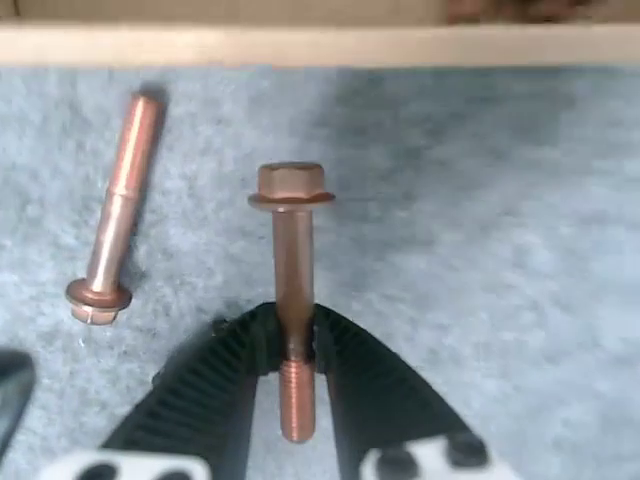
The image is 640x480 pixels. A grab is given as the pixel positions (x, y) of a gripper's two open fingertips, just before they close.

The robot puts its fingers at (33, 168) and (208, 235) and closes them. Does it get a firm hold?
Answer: Yes

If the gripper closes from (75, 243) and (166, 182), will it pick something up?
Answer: No

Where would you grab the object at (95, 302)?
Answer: [[58, 196], [179, 229]]

